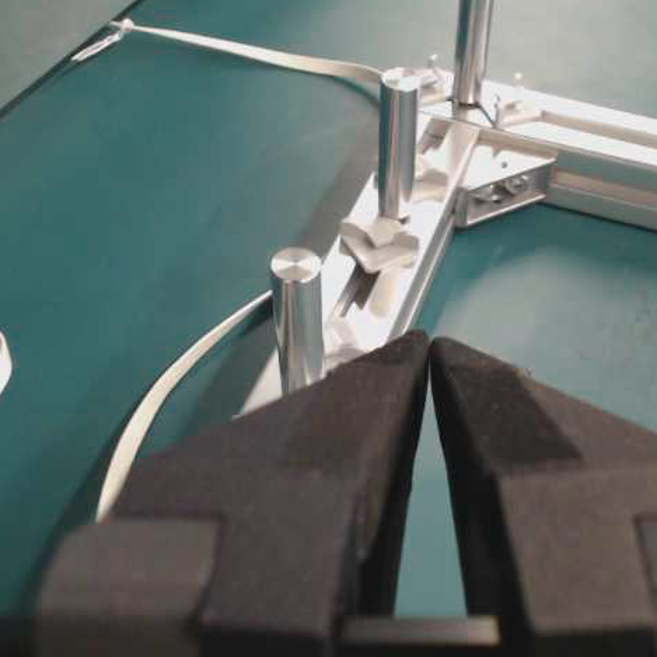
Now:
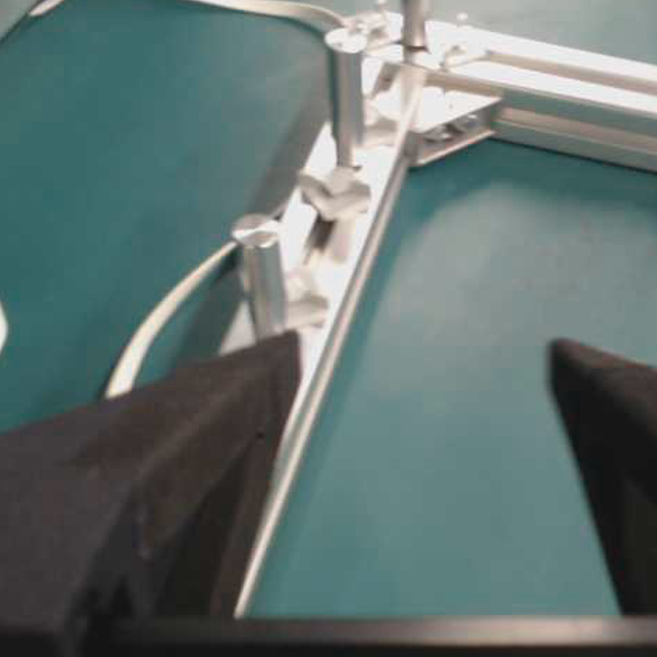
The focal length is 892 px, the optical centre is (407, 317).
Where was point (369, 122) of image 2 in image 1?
[418, 174]
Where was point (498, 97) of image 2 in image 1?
[551, 158]
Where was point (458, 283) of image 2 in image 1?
[505, 350]
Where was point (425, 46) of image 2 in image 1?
[478, 104]
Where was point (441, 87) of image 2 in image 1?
[493, 147]
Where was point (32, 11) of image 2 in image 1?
[74, 56]
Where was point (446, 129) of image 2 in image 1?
[496, 190]
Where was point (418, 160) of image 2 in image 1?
[465, 220]
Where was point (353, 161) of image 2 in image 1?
[400, 213]
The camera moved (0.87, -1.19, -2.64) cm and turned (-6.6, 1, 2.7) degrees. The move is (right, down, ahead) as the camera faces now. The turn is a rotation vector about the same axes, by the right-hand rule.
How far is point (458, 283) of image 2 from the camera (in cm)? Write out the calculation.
Same point in image 1: (505, 350)
Lens distortion: small
Without the rotation = (505, 350) rotated by (6.6, -1, -2.7) degrees = (489, 243)
Disparity in y = 243 - 283 = -40 px
Pixels from centre = 243 - 317 = -74 px
Depth = (focal length * move down - pixels from centre * move ahead) / disparity = (892 * (-1.19) - (-74) * (-2.64)) / (-40) = (-1061.48 - 195.36) / (-40) = -1256.84 / (-40) = 31.4 cm
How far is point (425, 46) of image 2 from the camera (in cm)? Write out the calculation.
Same point in image 1: (478, 104)
Lens distortion: small
Without the rotation = (478, 104) rotated by (6.6, -1, -2.7) degrees = (452, -11)
Disparity in y = -11 - 46 = -57 px
Pixels from centre = -11 - 317 = -328 px
Depth = (focal length * move down - pixels from centre * move ahead) / disparity = (892 * (-1.19) - (-328) * (-2.64)) / (-57) = (-1061.48 - 865.92) / (-57) = -1927.4 / (-57) = 33.8 cm
